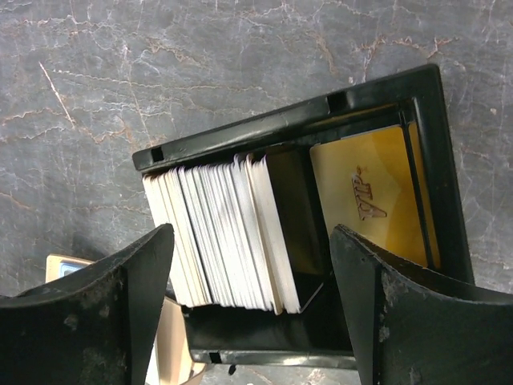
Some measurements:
To be level with the card holder at pixel (369, 146), the gripper must still advance 5 cm.
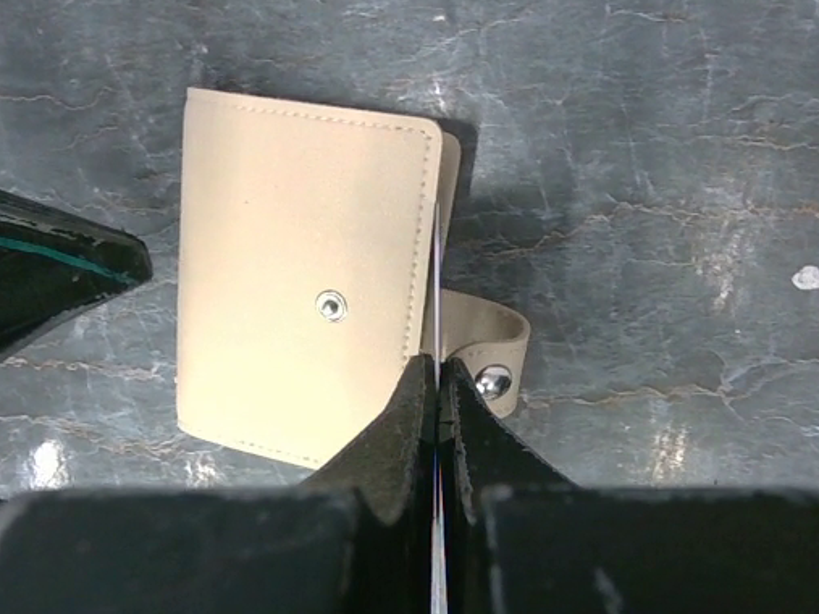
To be level with the tan card holder at pixel (307, 201), the gripper must still advance 5 cm.
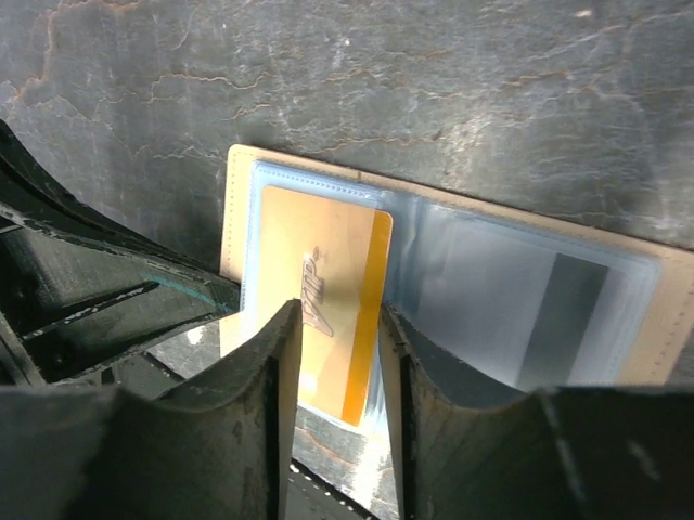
To be level with the gold credit card at pixel (323, 246), the gripper must still advance 2 cm.
